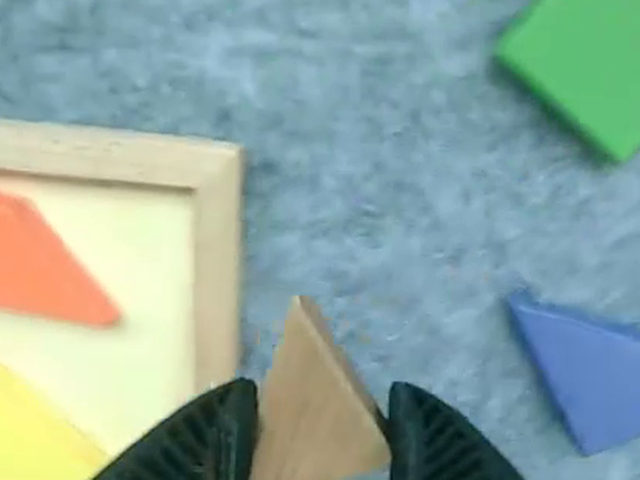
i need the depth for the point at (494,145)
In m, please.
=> I'd say 0.152 m.
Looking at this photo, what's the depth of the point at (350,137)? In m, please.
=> Its depth is about 0.154 m.
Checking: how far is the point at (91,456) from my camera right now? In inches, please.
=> The point at (91,456) sits about 7.0 in away.
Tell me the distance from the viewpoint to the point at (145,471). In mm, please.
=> Maybe 97 mm.
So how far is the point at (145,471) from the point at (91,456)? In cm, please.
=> Straight line: 9.2 cm.
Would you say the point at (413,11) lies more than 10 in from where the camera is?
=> no
